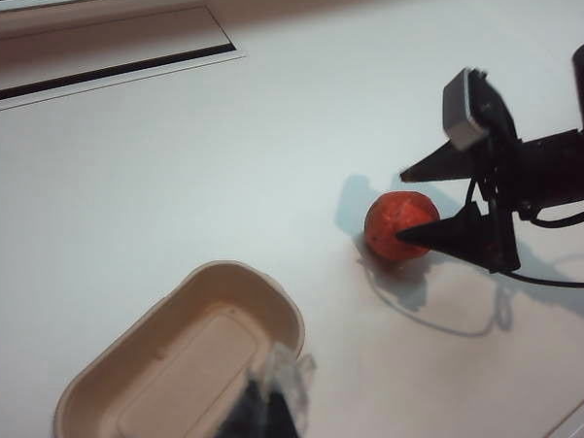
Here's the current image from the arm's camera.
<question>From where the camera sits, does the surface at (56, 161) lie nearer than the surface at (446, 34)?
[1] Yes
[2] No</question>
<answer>1</answer>
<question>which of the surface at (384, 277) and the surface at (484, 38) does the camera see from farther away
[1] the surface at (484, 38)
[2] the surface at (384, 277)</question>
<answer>1</answer>
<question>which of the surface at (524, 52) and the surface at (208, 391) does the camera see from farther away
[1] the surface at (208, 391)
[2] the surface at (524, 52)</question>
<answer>2</answer>
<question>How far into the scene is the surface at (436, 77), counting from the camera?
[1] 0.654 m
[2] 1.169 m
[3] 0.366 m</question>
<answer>1</answer>
